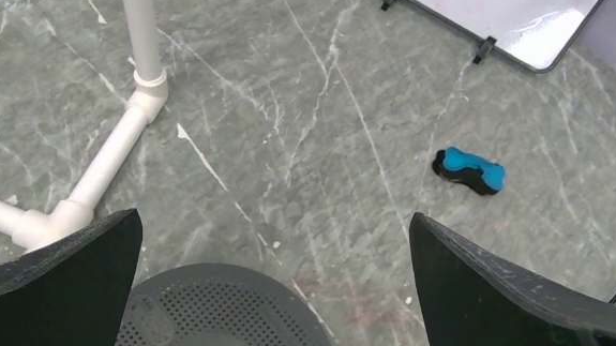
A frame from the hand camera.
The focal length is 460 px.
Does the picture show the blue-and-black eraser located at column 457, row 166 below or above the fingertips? above
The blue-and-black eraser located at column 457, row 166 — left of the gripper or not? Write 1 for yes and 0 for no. 0
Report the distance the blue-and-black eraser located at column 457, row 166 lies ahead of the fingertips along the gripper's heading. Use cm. 25.3
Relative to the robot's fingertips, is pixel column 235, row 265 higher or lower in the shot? lower
